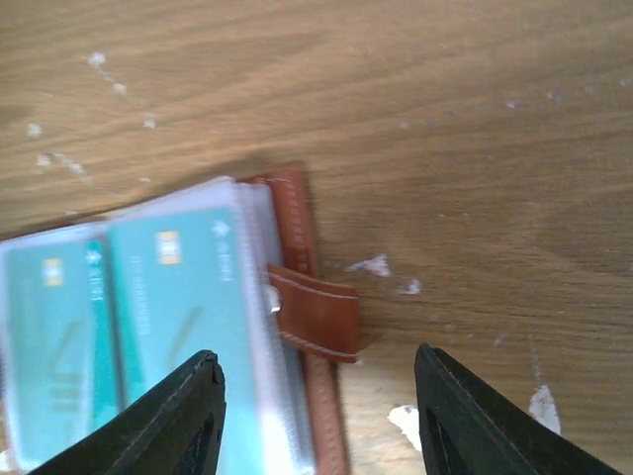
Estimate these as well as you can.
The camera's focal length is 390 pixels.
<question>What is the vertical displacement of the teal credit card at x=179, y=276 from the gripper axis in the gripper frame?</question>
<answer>up 0.6 centimetres</answer>
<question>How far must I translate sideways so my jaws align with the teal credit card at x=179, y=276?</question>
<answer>left 4.5 centimetres</answer>
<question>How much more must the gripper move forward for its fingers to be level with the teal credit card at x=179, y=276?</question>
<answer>3.5 centimetres</answer>
